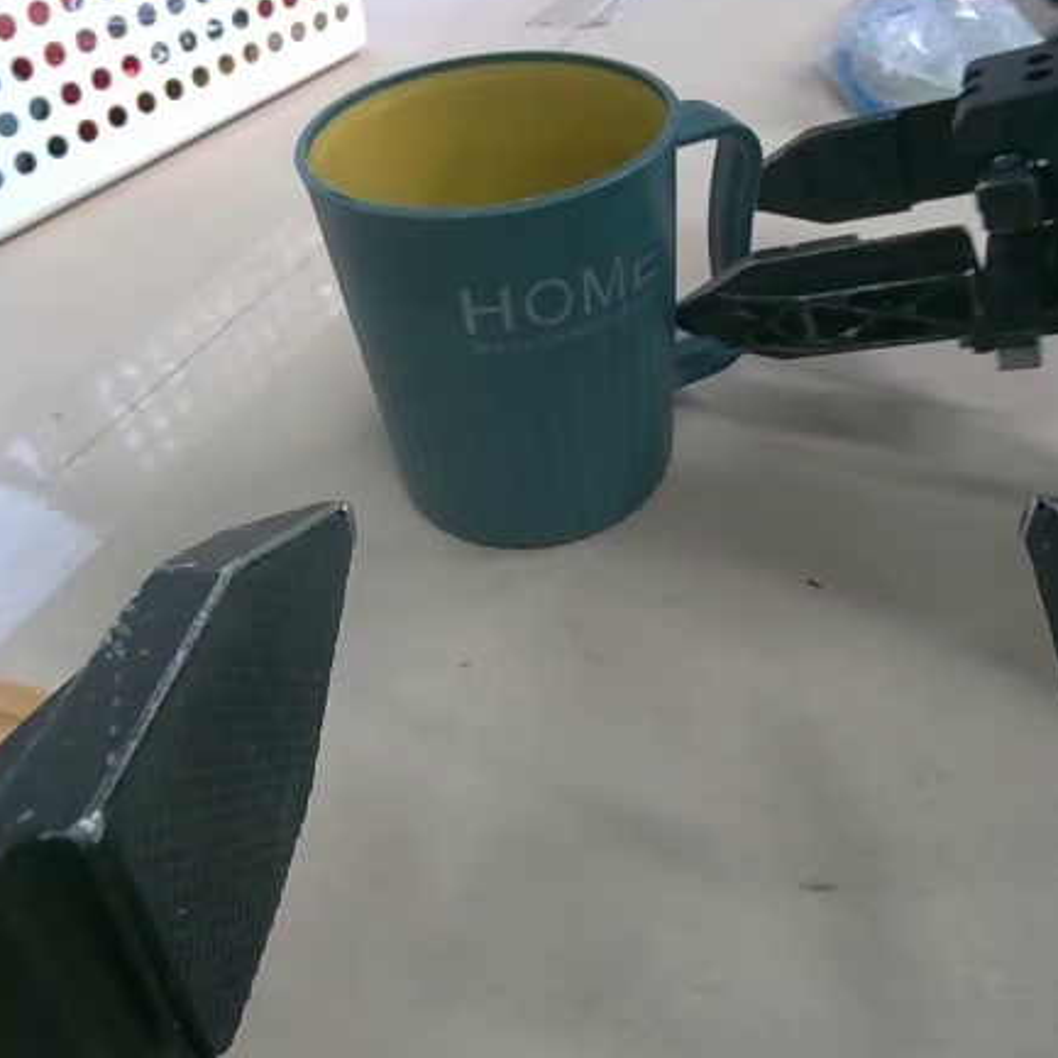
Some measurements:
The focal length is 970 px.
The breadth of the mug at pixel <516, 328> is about 7.2 cm.
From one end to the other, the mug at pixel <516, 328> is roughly 11.6 cm.
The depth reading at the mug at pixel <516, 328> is 19.2 cm.
